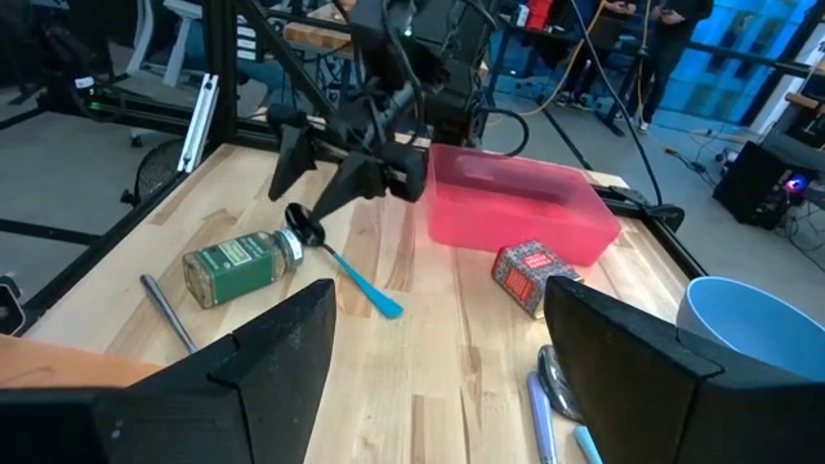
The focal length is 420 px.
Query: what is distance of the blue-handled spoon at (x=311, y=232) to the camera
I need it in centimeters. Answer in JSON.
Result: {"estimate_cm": 48.8}
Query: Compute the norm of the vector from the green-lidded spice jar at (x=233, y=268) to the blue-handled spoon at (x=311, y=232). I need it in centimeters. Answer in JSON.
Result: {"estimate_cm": 11.9}
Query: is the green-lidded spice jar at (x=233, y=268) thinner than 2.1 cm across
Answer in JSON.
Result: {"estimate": false}
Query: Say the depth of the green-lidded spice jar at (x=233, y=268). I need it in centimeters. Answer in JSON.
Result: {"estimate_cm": 38.3}
